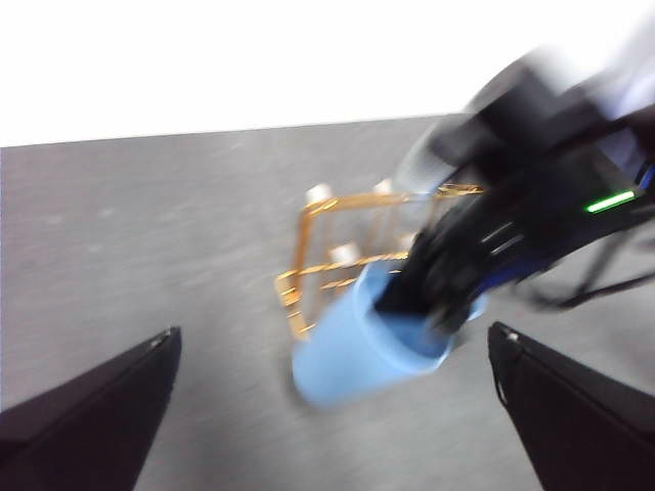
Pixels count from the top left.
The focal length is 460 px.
### Robot: what's my move to the light blue cup located at (362, 350) in my own frame, on all axes? Answer in centimeters.
Looks like 2.0cm right, 11.9cm down and 17.7cm forward.

